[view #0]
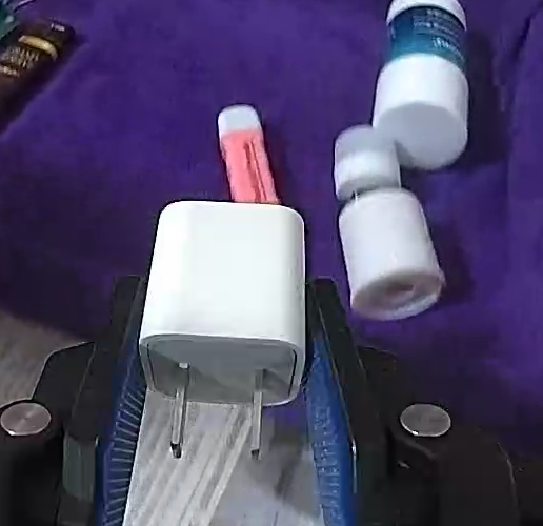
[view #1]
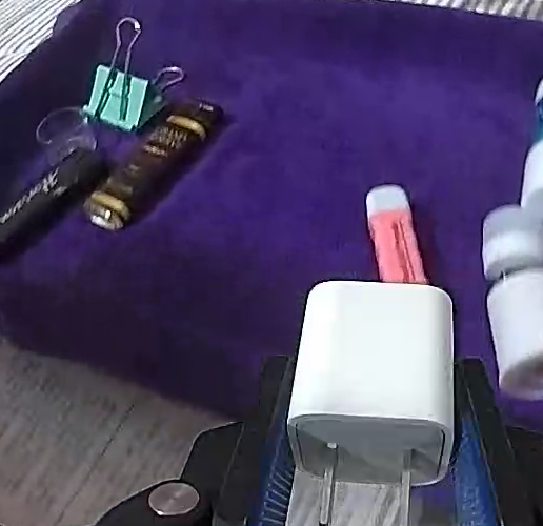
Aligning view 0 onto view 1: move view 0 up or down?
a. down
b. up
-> a
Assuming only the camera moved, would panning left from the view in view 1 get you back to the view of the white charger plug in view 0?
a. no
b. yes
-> a
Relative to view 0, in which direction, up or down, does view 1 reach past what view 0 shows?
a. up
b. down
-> a
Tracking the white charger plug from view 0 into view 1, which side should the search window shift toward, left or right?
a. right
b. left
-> a
